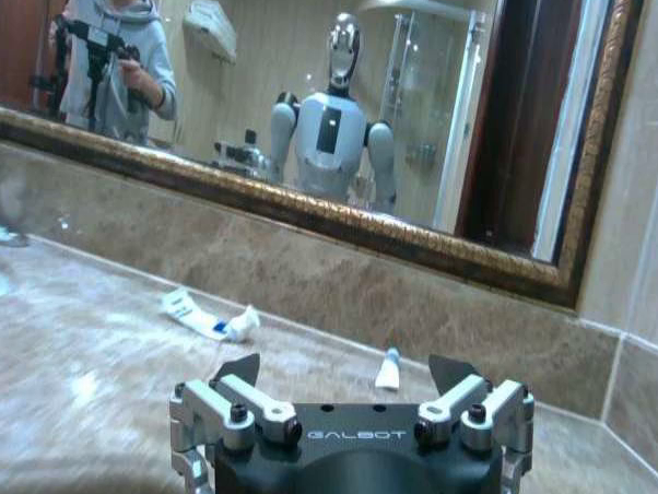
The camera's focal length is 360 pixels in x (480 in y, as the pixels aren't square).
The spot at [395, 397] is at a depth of 493 mm.
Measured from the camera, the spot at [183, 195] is 666 mm away.
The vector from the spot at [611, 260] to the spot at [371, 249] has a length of 408 mm.
